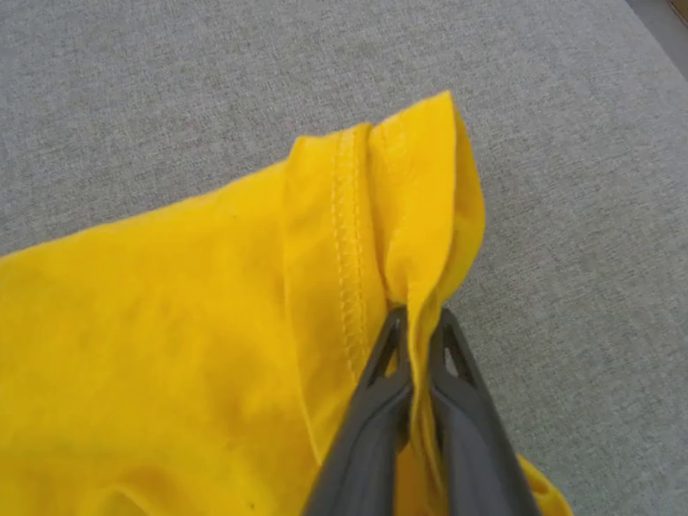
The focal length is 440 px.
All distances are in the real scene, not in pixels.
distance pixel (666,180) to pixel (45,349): 8.5 in
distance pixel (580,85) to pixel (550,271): 3.5 in
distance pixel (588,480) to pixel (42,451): 6.2 in
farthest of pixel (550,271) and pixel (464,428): pixel (550,271)
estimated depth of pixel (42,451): 5.0 in
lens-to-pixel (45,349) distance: 5.2 in
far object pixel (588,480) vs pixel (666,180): pixel (666,180)
